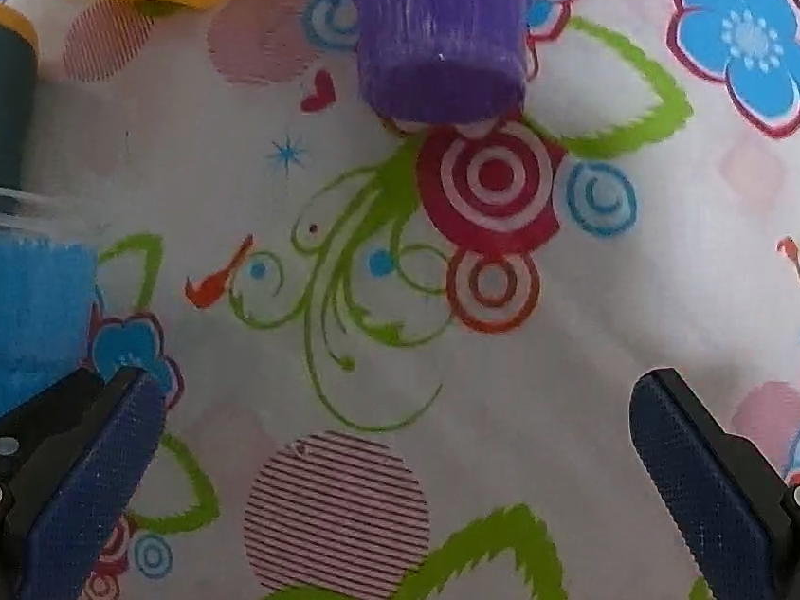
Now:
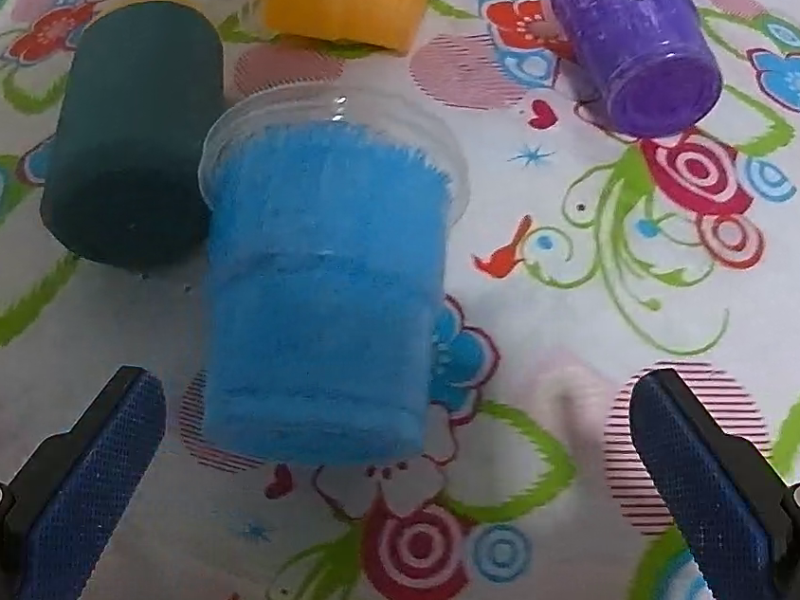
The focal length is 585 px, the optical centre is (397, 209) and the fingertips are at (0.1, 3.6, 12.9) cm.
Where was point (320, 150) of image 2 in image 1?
out of view
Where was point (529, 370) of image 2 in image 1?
[202, 409]
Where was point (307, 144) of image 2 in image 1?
out of view
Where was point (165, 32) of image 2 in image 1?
out of view
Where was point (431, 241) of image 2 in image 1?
[59, 320]
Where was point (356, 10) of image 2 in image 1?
out of view
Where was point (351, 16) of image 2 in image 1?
out of view
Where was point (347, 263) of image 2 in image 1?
out of view
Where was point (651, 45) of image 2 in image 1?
[394, 39]
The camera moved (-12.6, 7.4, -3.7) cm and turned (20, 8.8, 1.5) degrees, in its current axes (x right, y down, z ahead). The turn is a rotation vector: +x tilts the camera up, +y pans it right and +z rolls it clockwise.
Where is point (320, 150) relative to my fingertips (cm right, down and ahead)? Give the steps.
In image 1: out of view, so can't triangulate
Depth ≈ 13.4 cm
Right of the camera = (x - centre x) * depth / focal length = (320 - 397) * 13.4 / 585 = -1.8 cm
Down from the camera = (y - centre y) * depth / focal length = (150 - 209) * 13.4 / 585 = -1.4 cm
From the fingertips = (right, down, depth) - fingertips = (-1.8, -1.4, 13.4) - (0.1, 3.6, 12.9) = (-1.9, -5.0, 0.5) cm
Would closing now pinch that exact spot? no
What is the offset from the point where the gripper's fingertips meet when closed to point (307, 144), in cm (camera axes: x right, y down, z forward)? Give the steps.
In image 1: out of view, so can't triangulate
Depth ≈ 13.5 cm
Right of the camera = (x - centre x) * depth / focal length = (307 - 397) * 13.5 / 585 = -2.1 cm
Down from the camera = (y - centre y) * depth / focal length = (144 - 209) * 13.5 / 585 = -1.5 cm
From the fingertips = (right, down, depth) - fingertips = (-2.1, -1.5, 13.5) - (0.1, 3.6, 12.9) = (-2.2, -5.1, 0.6) cm
Would closing now pinch that exact spot? no
